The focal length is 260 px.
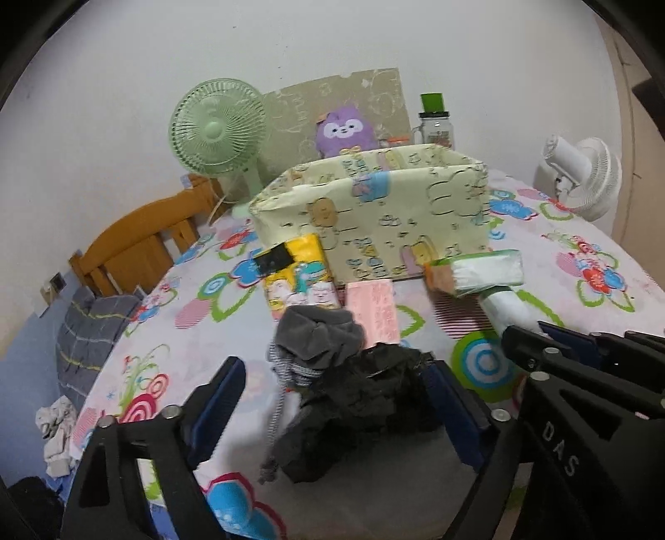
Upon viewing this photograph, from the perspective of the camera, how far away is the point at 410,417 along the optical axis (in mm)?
112

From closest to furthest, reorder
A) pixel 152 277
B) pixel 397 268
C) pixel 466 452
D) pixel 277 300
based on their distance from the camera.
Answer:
1. pixel 466 452
2. pixel 277 300
3. pixel 397 268
4. pixel 152 277

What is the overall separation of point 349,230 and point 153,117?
797 millimetres

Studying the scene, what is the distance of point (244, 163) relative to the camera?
0.455m

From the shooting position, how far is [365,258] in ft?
0.692

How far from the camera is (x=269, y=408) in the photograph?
0.154m

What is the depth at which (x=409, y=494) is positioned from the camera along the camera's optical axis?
0.093m

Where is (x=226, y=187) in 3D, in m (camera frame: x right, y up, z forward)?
(-0.315, 0.299, 0.654)

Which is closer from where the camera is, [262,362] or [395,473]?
[395,473]

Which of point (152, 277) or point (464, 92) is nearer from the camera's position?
point (464, 92)

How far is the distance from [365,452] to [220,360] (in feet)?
0.472

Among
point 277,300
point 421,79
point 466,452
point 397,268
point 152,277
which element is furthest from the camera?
point 152,277

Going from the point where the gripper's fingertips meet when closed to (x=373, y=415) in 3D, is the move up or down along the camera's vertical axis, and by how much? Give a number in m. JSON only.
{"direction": "down", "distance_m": 0.018}

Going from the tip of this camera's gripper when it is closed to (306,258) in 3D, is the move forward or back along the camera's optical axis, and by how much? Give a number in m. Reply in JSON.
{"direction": "forward", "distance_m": 0.048}

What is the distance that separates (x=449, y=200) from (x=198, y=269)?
370 mm

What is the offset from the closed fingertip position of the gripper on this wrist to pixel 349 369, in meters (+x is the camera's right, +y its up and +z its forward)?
(0.007, -0.003, -0.013)

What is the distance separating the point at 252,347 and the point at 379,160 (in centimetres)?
25.9

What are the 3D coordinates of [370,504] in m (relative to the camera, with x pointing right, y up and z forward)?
(0.018, -0.107, 0.093)

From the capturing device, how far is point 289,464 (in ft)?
0.305

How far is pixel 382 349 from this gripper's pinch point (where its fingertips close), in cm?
2.5

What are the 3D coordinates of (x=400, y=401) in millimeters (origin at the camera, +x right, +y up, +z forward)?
(31, -52, 109)

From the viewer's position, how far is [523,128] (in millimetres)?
516

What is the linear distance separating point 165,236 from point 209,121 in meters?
0.528

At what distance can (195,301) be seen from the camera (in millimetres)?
290

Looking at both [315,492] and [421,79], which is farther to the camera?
[421,79]

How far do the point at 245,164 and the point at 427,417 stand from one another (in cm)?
52.5

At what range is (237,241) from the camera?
16.56 inches
